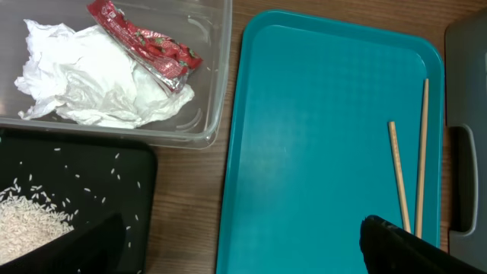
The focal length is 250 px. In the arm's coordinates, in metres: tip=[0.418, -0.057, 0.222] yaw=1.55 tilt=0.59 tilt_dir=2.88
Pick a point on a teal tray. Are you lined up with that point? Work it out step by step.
Teal tray: pixel (333, 74)
Spot straight below the gripper: (215, 183)
Offset right in the picture ≈ 0.165 m
Offset up in the picture ≈ 0.153 m
Picture right, in the arm's axes = (cos(yaw), sin(yaw)) = (cos(1.55), sin(1.55)) = (0.021, 1.000)
Picture up, in the arm's axes = (-sin(yaw), cos(yaw)) = (-1.000, 0.021)
Move = offset right × picture right + offset up × picture up = 0.165 × (0.021, 1.000) + 0.153 × (-1.000, 0.021) = (-0.150, 0.168) m
New position = tip + move = (0.418, -0.057) + (-0.150, 0.168) = (0.268, 0.111) m
Distance to move = √((-0.150)² + 0.168²) = 0.225 m
Lined up (within 0.02 m)? 0.225 ≥ 0.02, so no
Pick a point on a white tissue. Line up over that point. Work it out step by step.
White tissue: pixel (84, 80)
Spot straight below the gripper: (215, 183)
Offset right in the picture ≈ -0.152 m
Offset up in the picture ≈ 0.117 m
Picture right, in the arm's axes = (cos(yaw), sin(yaw)) = (cos(1.55), sin(1.55)) = (0.021, 1.000)
Picture up, in the arm's axes = (-sin(yaw), cos(yaw)) = (-1.000, 0.021)
Move = offset right × picture right + offset up × picture up = -0.152 × (0.021, 1.000) + 0.117 × (-1.000, 0.021) = (-0.120, -0.150) m
New position = tip + move = (0.418, -0.057) + (-0.120, -0.150) = (0.298, -0.207) m
Distance to move = √((-0.120)² + (-0.150)²) = 0.192 m
Lined up before the move (within 0.02 m)? 0.192 ≥ 0.02, so no
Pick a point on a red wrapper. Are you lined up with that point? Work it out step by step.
Red wrapper: pixel (170, 60)
Spot straight below the gripper: (215, 183)
Offset right in the picture ≈ -0.057 m
Offset up in the picture ≈ 0.143 m
Picture right, in the arm's axes = (cos(yaw), sin(yaw)) = (cos(1.55), sin(1.55)) = (0.021, 1.000)
Picture up, in the arm's axes = (-sin(yaw), cos(yaw)) = (-1.000, 0.021)
Move = offset right × picture right + offset up × picture up = -0.057 × (0.021, 1.000) + 0.143 × (-1.000, 0.021) = (-0.144, -0.054) m
New position = tip + move = (0.418, -0.057) + (-0.144, -0.054) = (0.274, -0.111) m
Distance to move = √((-0.144)² + (-0.054)²) = 0.154 m
Lined up (within 0.02 m)? 0.154 ≥ 0.02, so no
